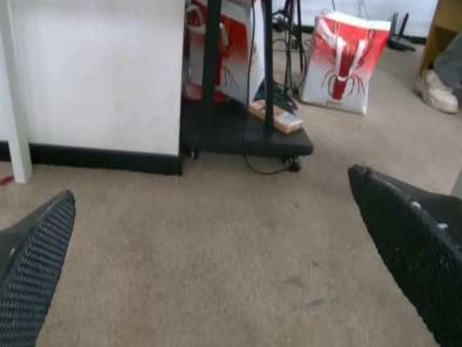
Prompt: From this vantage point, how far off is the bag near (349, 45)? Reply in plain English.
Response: About 1.40m.

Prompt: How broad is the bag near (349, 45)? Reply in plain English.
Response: 0.27m

